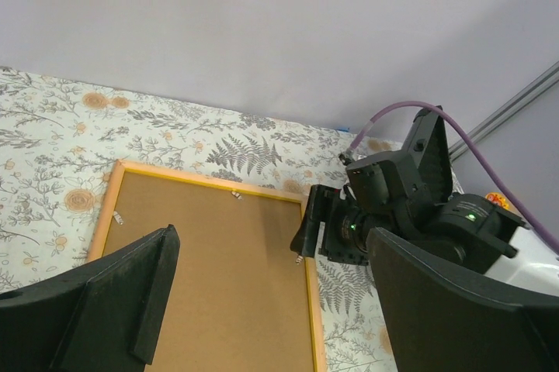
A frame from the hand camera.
Input: Project the fingertip-to-brown backing board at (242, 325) vector onto the approach axis: how long is it? Reply in plain English.
Output: Depth-wise, along the approach, the brown backing board lies in front of the fingers by 7 cm.
Input: Estimate the left/right move needed to align the gripper with the brown backing board. Reply in plain English.
Output: I need to move sideways to line up with the brown backing board, and the move is 5 cm to the left.
